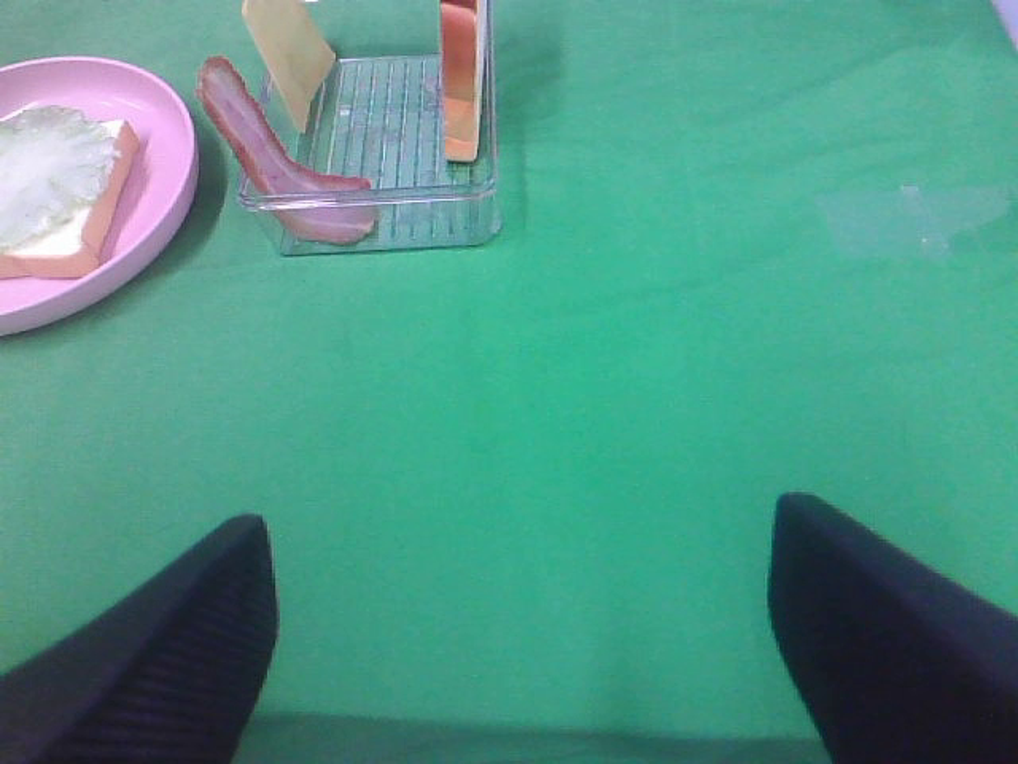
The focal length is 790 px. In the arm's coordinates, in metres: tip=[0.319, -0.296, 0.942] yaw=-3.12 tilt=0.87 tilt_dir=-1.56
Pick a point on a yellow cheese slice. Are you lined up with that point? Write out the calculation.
Yellow cheese slice: pixel (298, 56)
Spot straight below the gripper: (493, 701)
Gap right in the image ≈ -0.116 m
Gap up in the image ≈ 0.357 m
Image right, in the arm's axes = (cos(yaw), sin(yaw)) = (cos(-3.12), sin(-3.12)) = (-1.000, -0.022)
Image up, in the arm's axes = (-sin(yaw), cos(yaw)) = (0.022, -1.000)
Move = gap right × image right + gap up × image up = -0.116 × (-1.000, -0.022) + 0.357 × (0.022, -1.000) = (0.124, -0.354) m
New position = tip + move = (0.319, -0.296) + (0.124, -0.354) = (0.443, -0.650) m
Length of the move = √(0.124² + (-0.354)²) = 0.375 m
Lined up (within 0.02 m)? 0.375 ≥ 0.02, so no
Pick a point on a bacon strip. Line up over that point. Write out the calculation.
Bacon strip: pixel (239, 118)
Spot straight below the gripper: (493, 701)
Gap right in the image ≈ -0.124 m
Gap up in the image ≈ 0.261 m
Image right, in the arm's axes = (cos(yaw), sin(yaw)) = (cos(-3.12), sin(-3.12)) = (-1.000, -0.022)
Image up, in the arm's axes = (-sin(yaw), cos(yaw)) = (0.022, -1.000)
Move = gap right × image right + gap up × image up = -0.124 × (-1.000, -0.022) + 0.261 × (0.022, -1.000) = (0.130, -0.258) m
New position = tip + move = (0.319, -0.296) + (0.130, -0.258) = (0.449, -0.554) m
Length of the move = √(0.130² + (-0.258)²) = 0.289 m
Already lined up (within 0.02 m)? 0.289 ≥ 0.02, so no
